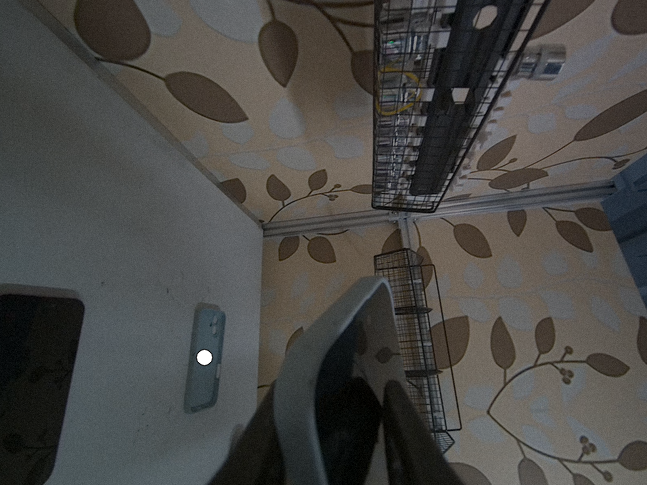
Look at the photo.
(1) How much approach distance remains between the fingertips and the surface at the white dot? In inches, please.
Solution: around 10.6 inches
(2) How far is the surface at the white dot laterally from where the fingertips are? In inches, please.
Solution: left by 8.7 inches
